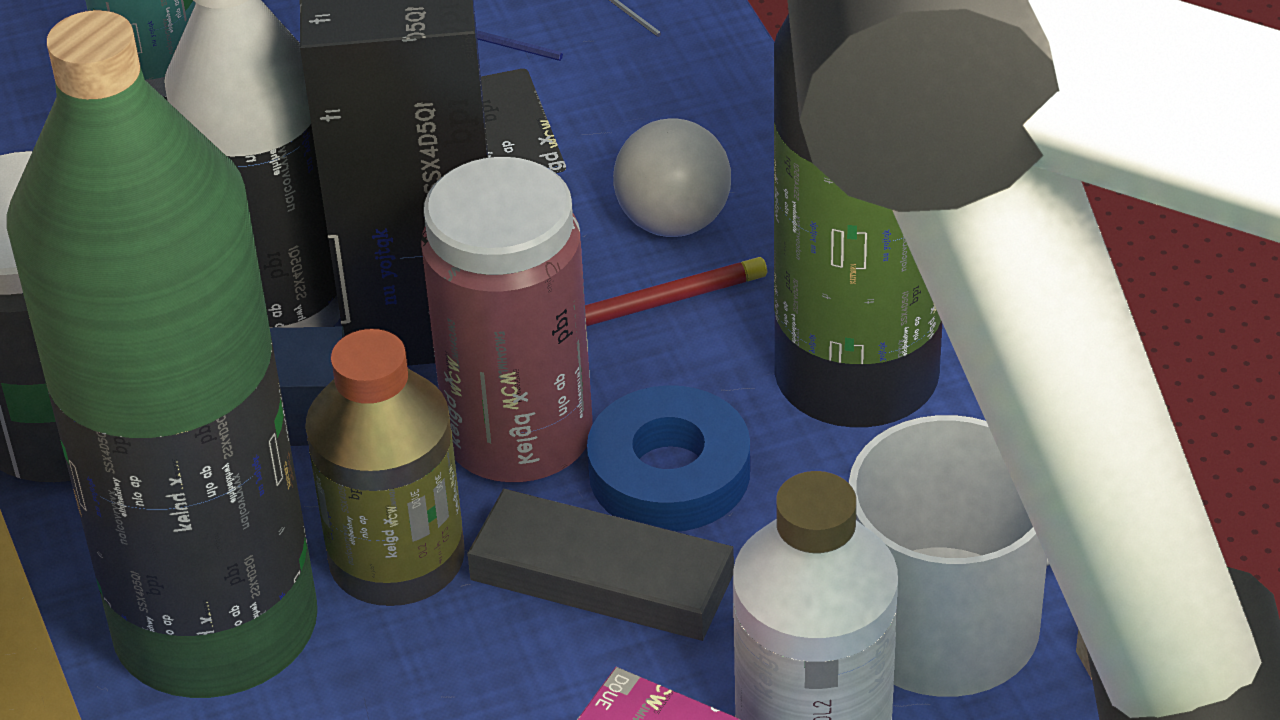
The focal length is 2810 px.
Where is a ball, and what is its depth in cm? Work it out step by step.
Position in the image: (672, 177)
Opposite edges: (613, 178), (730, 178)
Span in pixels = 730 - 613 = 117 px
Real span ≈ 5.6 cm
Depth = focal length * real span / span in pixels = 2810 * 5.6 / 117 = 134.5 cm
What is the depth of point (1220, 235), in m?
2.43
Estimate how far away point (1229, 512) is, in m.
2.20
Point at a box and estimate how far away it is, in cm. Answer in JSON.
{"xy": [388, 144], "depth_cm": 121.1}
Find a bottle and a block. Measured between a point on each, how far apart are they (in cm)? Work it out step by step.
Bottle: at (815, 610), depth ≈ 105.2 cm
Block: at (602, 564), depth ≈ 118.5 cm
Difference across the image ≈ 8.2 cm
Depth difference = 118.5 - 105.2 = 13.3 cm
Total distance = sqrt(difference across the image^2 + depth difference^2) = sqrt(8.2^2 + 13.3^2) = 15.6 cm
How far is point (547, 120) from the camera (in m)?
1.43
